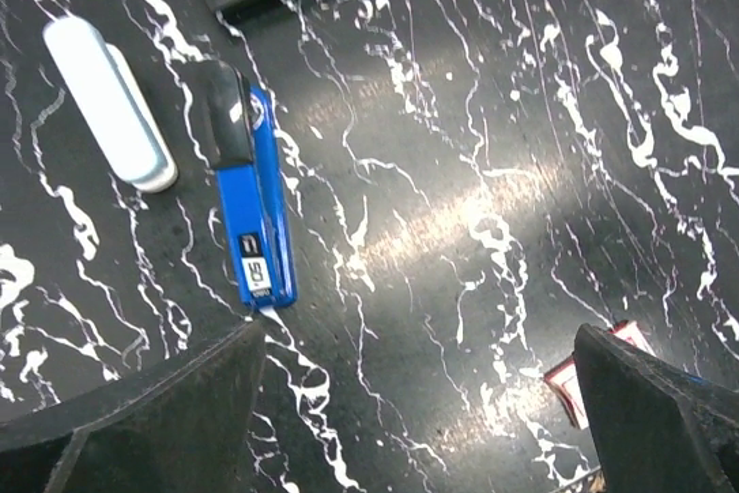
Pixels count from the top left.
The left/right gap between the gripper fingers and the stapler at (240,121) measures 4 inches left.
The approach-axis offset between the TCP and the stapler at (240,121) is 7 inches.
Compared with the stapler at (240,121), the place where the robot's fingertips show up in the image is lower.
